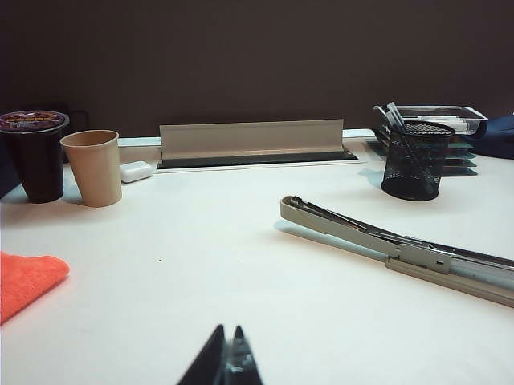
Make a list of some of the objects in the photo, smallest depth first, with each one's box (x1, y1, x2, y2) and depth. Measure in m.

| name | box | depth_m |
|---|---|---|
| orange cloth | [0, 252, 69, 323] | 0.339 |
| black plastic cup | [0, 111, 69, 203] | 0.488 |
| brown paper cup | [60, 130, 122, 207] | 0.492 |
| black mesh pen holder | [381, 120, 455, 201] | 0.518 |
| clear plastic tray | [397, 105, 487, 135] | 0.659 |

